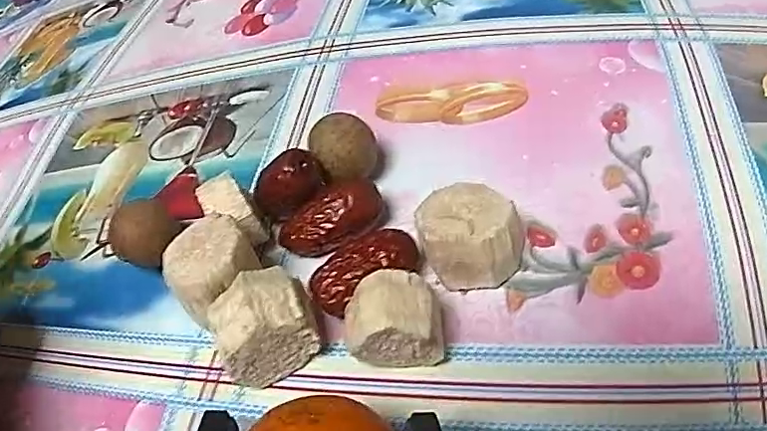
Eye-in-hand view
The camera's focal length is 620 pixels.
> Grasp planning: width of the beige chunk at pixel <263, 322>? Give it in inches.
0.9 inches
